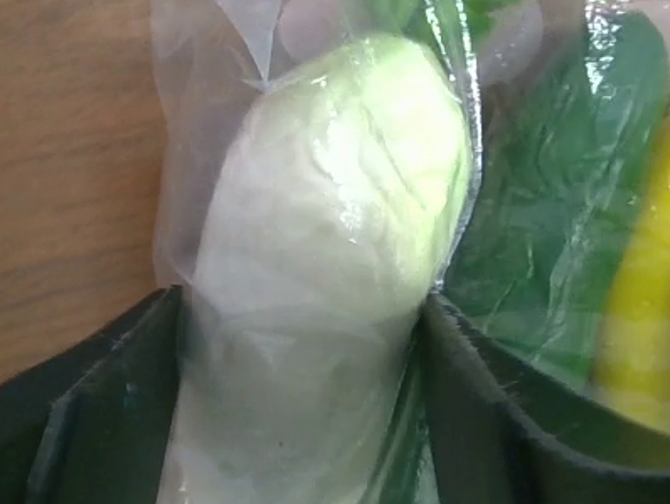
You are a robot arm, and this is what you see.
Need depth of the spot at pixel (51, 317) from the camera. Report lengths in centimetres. Maybe 18.0 centimetres.
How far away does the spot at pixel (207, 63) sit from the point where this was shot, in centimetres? 16.2 centimetres, roughly.
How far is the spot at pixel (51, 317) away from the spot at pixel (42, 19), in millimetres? The distance is about 79 millimetres.
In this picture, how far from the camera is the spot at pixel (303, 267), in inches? Close to 4.9 inches.
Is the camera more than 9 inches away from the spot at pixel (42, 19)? no
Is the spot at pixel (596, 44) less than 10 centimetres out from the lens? no
